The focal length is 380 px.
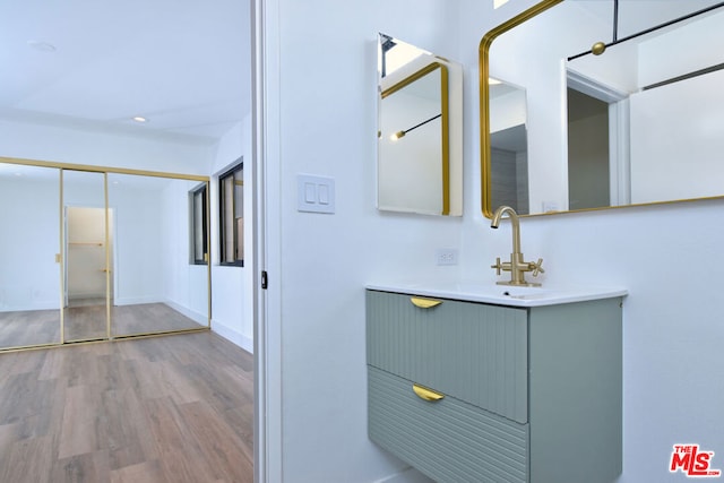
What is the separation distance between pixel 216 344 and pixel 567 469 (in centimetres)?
366

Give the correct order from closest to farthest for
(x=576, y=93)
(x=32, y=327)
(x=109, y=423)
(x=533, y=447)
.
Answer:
1. (x=533, y=447)
2. (x=576, y=93)
3. (x=109, y=423)
4. (x=32, y=327)

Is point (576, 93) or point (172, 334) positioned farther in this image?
point (172, 334)

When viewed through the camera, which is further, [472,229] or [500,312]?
[472,229]

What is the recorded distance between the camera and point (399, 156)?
1572 mm

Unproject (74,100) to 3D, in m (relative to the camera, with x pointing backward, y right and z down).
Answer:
(-3.38, -2.57, -1.26)

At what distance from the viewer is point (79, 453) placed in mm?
1836

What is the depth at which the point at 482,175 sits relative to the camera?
1.64 meters

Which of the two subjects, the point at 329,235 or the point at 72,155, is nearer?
the point at 329,235

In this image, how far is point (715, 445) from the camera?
3.38 feet

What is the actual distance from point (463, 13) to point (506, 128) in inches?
24.5

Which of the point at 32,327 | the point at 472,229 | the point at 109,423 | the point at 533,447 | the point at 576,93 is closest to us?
the point at 533,447

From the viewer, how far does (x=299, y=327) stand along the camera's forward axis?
130 cm

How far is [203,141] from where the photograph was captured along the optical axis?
15.1 ft

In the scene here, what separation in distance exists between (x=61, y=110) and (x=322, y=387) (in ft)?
13.0

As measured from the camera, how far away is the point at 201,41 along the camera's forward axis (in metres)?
2.49

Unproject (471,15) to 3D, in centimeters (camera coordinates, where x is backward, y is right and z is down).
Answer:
(-171, 49, -102)

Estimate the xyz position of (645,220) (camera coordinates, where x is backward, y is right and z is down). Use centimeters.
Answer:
(-117, 87, -7)

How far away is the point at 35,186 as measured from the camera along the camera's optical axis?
13.1ft

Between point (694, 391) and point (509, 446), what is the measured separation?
0.57m

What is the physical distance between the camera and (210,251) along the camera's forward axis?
467cm

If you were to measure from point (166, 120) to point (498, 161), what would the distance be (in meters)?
3.59

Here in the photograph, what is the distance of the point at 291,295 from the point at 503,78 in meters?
1.25
